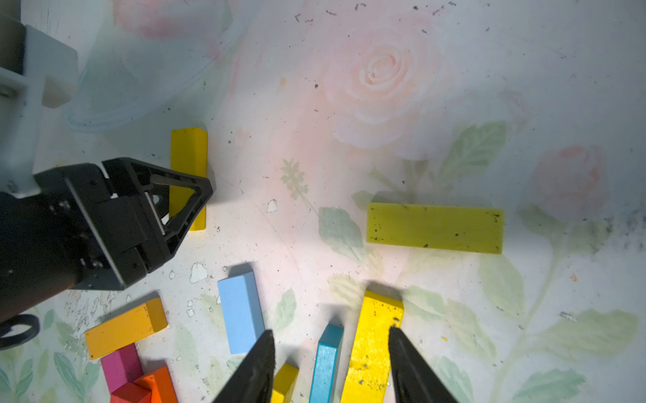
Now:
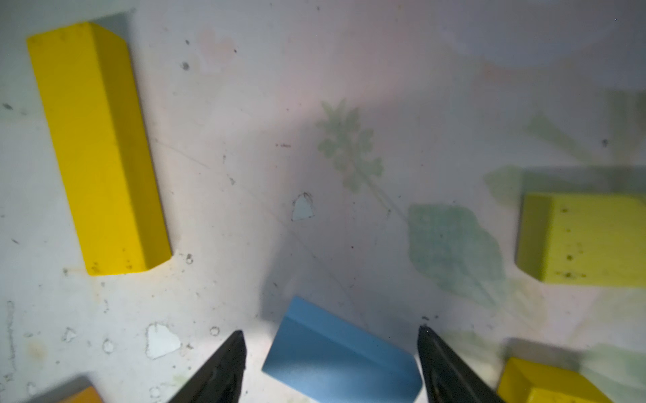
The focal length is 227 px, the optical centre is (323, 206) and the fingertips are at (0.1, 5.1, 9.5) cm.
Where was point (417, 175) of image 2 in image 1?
[323, 193]
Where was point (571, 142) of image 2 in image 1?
[389, 181]
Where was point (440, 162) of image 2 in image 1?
[333, 188]
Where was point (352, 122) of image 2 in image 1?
[296, 168]
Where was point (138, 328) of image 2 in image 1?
[188, 265]
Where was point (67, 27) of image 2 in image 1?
[187, 128]
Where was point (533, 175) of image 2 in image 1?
[373, 195]
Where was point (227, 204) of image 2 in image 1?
[239, 203]
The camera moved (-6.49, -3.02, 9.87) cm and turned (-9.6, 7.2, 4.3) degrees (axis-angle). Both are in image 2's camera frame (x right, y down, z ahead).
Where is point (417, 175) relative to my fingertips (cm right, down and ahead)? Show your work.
Match in image 1: (323, 193)
Lens distortion: small
Corrected for the turn = (323, 193) rotated by (9.6, -7.2, -4.3) degrees = (291, 155)
Disparity in x = 291 - 417 = -126 px
Pixels from centre = 291 - 323 = -32 px
Depth = (focal length * move right - pixels from centre * move ahead) / disparity = (227 * (-6.49) - (-32) * 9.87) / (-126) = (-1473.23 - (-315.84)) / (-126) = -1157.39 / (-126) = 9.2 cm
Right of the camera = (x - centre x) * depth / focal length = (417 - 323) * 9.2 / 227 = 3.8 cm
Down from the camera = (y - centre y) * depth / focal length = (175 - 206) * 9.2 / 227 = -1.3 cm
From the fingertips = (right, down, depth) - fingertips = (3.8, -1.3, 9.2) - (0.1, 5.1, 9.5) = (3.7, -6.4, -0.3) cm
Is that point where the fingertips would close? no
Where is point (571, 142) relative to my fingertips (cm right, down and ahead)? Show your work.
Match in image 1: (389, 181)
Lens distortion: small
Corrected for the turn = (389, 181) rotated by (9.6, -7.2, -4.3) degrees = (357, 139)
Disparity in x = 357 - 571 = -214 px
Pixels from centre = 357 - 323 = 34 px
Depth = (focal length * move right - pixels from centre * move ahead) / disparity = (227 * (-6.49) - 34 * 9.87) / (-214) = (-1473.23 - 335.58) / (-214) = -1808.81 / (-214) = 8.5 cm
Right of the camera ~ 9.3 cm
Down from the camera ~ -2.2 cm
From the fingertips = (right, down, depth) - fingertips = (9.3, -2.2, 8.5) - (0.1, 5.1, 9.5) = (9.2, -7.3, -1.0) cm
Is that point where the fingertips would close? no
